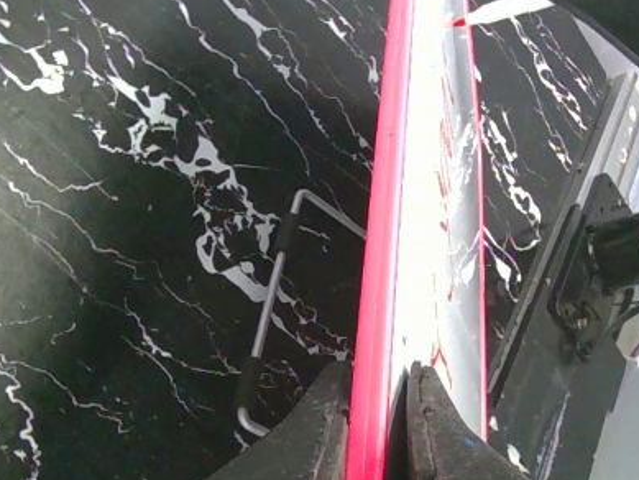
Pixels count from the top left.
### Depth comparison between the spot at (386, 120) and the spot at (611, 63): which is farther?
The spot at (611, 63).

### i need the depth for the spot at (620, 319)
~60.8 cm.

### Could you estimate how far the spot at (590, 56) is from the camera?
~74.1 cm.

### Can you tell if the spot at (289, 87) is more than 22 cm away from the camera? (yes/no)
Yes.

